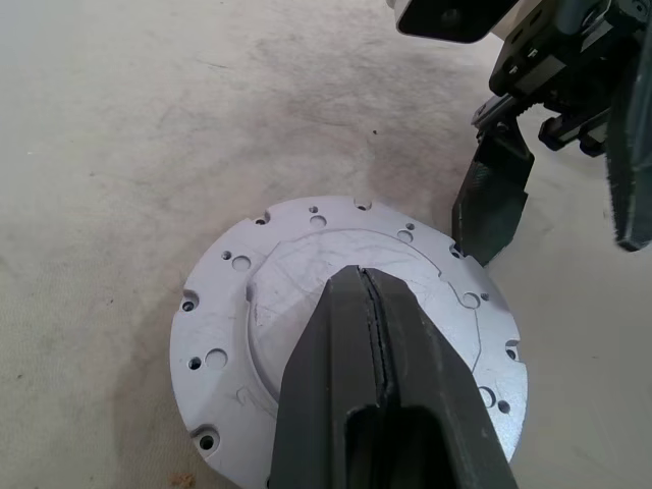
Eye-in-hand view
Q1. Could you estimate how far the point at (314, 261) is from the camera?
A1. 11.8cm.

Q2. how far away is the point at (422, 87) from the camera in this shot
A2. 22.5cm.

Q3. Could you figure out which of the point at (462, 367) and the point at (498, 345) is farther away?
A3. The point at (498, 345).

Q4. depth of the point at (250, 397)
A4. 9.3cm.

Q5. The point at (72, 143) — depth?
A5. 16.3cm.

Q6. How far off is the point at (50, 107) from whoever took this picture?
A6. 17.1cm.

